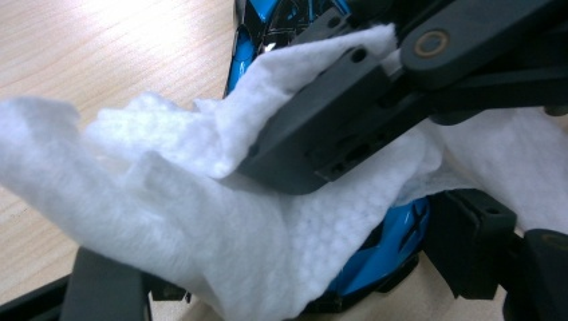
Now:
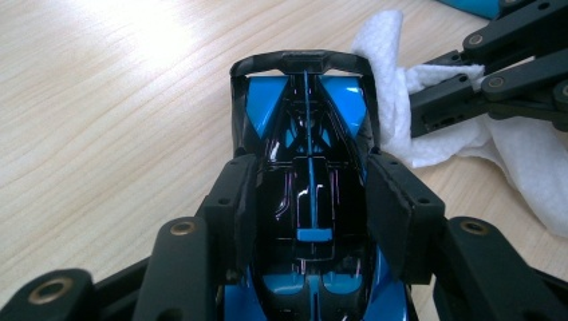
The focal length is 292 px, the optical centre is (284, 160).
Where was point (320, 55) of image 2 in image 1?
out of view
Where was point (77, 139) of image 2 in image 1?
[79, 49]
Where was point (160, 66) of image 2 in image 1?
out of view
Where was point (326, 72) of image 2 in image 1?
out of view
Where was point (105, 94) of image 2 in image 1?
[109, 13]
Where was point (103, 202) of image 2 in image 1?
[103, 100]
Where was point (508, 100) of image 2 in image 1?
moved
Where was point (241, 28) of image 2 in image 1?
out of view
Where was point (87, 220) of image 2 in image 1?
[86, 114]
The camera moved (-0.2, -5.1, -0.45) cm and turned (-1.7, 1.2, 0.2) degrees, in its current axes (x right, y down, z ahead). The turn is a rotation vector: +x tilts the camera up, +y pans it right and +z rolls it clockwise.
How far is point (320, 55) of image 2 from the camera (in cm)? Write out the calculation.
Match in image 1: out of view, so can't triangulate
Depth by eye ≈ 11.9 cm
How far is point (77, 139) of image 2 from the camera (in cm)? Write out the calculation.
Match in image 1: (79, 49)
Lens distortion: small
With the camera's turn undone = (79, 49) rotated by (1.7, -1.2, -0.2) degrees = (67, 38)
Parallax in y = 38 - 139 = -101 px
Pixels from centre = 38 - 160 = -122 px
Depth = (focal length * move down - pixels from centre * move ahead) / parallax = (292 * (-5.1) - (-122) * (-0.45)) / (-101) = (-1489.2 - 54.9) / (-101) = -1544.1 / (-101) = 15.3 cm
